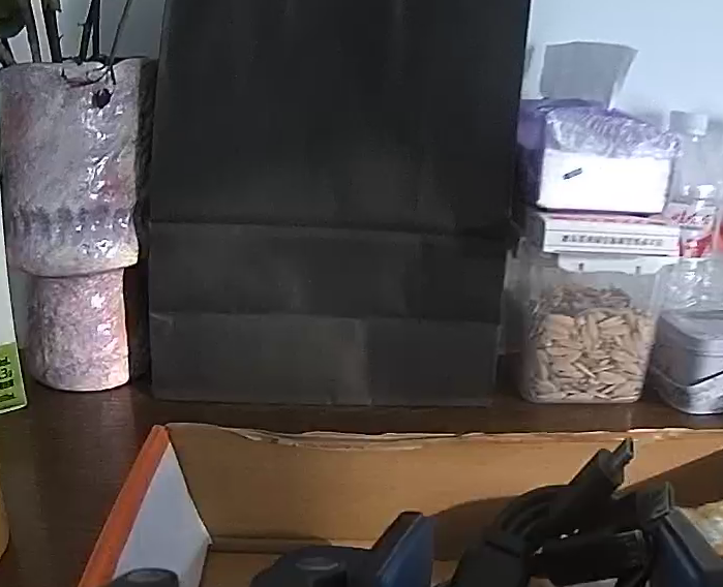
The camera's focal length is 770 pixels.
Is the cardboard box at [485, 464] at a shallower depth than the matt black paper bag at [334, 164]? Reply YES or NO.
YES

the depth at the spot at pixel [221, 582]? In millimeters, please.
The spot at pixel [221, 582] sits about 343 mm away.

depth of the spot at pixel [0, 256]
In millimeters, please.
It's about 489 mm away.

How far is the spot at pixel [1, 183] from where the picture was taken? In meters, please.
Somewhere near 0.504 m.

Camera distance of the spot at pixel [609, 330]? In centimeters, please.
It's 53.7 cm away.

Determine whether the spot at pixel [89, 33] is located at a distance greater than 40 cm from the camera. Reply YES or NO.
YES

